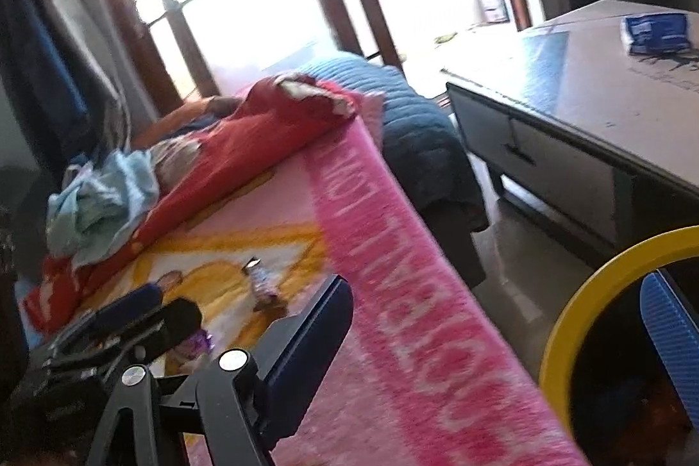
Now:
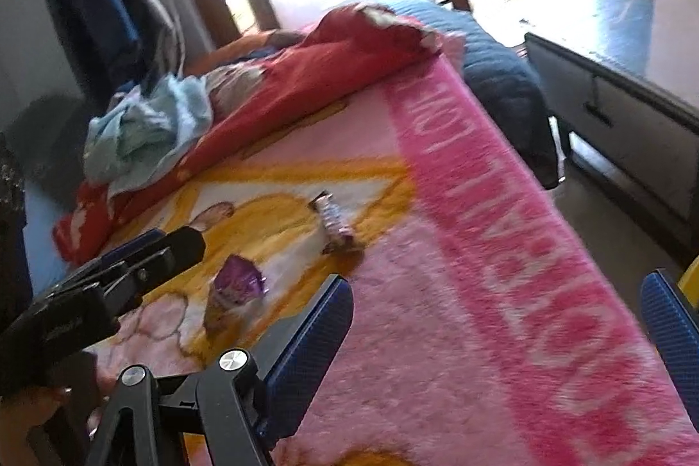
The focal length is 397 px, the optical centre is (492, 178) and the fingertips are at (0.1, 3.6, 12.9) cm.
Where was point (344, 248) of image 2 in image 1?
[271, 306]
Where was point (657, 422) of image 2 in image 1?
[524, 435]
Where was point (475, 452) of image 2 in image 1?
[376, 465]
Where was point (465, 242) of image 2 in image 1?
[365, 293]
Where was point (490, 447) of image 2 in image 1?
[387, 460]
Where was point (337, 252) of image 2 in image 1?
[266, 309]
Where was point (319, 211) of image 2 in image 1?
[249, 275]
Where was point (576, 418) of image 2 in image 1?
[453, 434]
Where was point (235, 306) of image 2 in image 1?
[188, 361]
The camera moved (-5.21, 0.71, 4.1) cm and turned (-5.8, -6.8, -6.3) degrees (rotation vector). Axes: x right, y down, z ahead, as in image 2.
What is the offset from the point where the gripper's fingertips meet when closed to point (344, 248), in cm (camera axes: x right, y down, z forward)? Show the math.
In image 1: (271, 306)
Lens distortion: too large to triangulate
Depth by eye ~ 27.4 cm
Right of the camera ~ -10.8 cm
Down from the camera ~ 5.2 cm
From the fingertips = (right, down, depth) - fingertips = (-10.8, 5.2, 27.4) - (0.1, 3.6, 12.9) = (-10.9, 1.6, 14.5) cm
Between the fingers? no
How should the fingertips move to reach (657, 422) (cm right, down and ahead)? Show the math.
In image 1: (524, 435)
Lens distortion: too large to triangulate
Depth by eye ~ 14.5 cm
Right of the camera ~ 7.6 cm
Down from the camera ~ 11.2 cm
From the fingertips = (right, down, depth) - fingertips = (7.6, 11.2, 14.5) - (0.1, 3.6, 12.9) = (7.5, 7.6, 1.6) cm
Between the fingers? no
